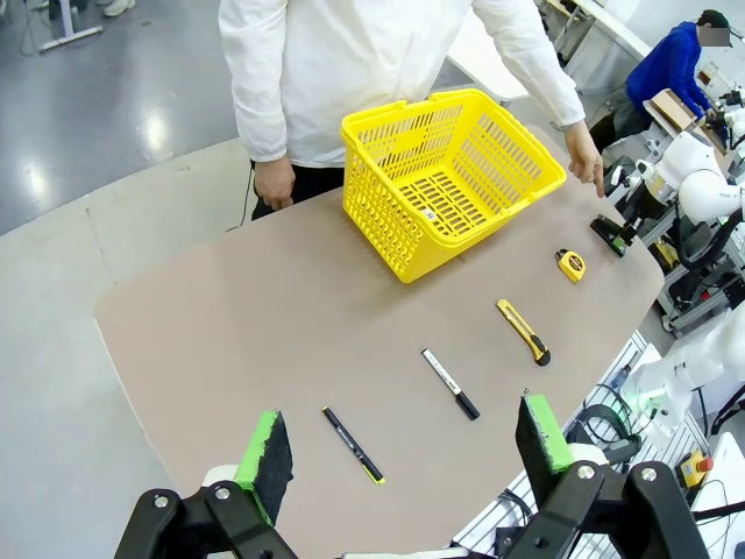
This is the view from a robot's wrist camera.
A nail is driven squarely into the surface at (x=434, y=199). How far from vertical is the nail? 1°
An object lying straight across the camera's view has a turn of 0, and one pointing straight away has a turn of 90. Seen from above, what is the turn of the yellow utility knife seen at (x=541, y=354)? 56°
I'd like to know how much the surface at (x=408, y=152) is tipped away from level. 85°
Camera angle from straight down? 34°
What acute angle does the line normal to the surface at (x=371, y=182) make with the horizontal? 13°
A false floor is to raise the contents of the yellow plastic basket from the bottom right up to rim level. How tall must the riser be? 18.2 cm
